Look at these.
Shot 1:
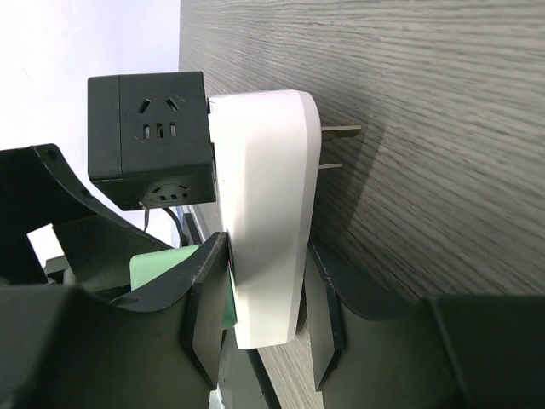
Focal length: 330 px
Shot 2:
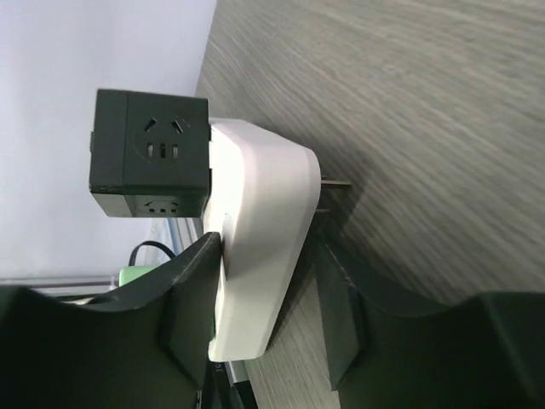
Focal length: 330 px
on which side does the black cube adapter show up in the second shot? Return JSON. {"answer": "left"}
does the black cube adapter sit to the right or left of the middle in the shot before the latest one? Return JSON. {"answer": "left"}
